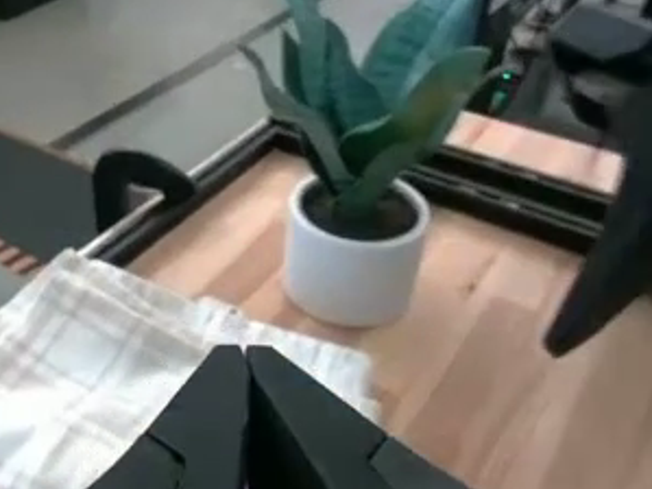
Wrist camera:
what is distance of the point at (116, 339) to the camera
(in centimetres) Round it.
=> approx. 43 cm
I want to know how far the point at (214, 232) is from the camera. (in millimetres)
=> approx. 588 mm
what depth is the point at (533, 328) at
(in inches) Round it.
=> approx. 21 in
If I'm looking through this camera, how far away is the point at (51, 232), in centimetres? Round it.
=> approx. 191 cm
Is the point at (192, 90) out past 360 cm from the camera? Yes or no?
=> no
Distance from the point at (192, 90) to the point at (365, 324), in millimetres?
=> approx. 2421 mm
